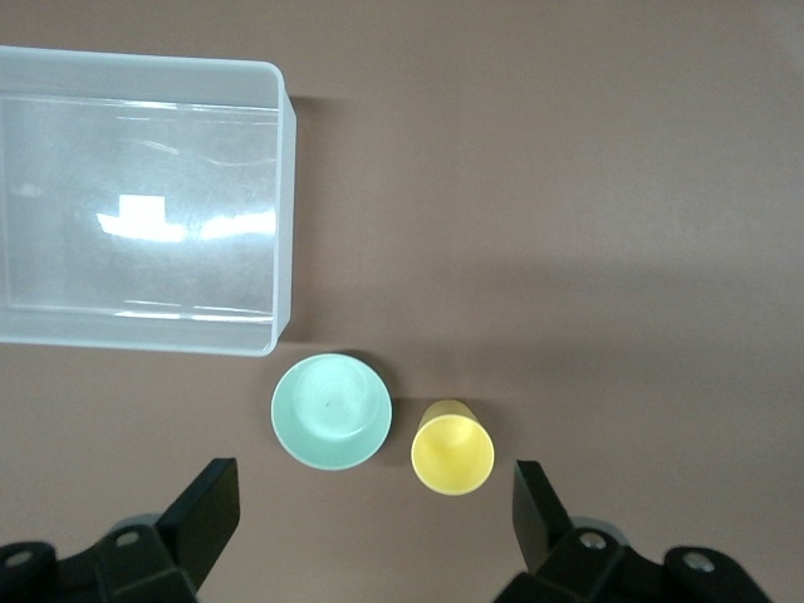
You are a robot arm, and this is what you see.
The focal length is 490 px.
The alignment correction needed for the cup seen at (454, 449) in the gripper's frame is 60 mm right and 118 mm down.
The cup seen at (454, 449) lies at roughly 512 mm from the camera.
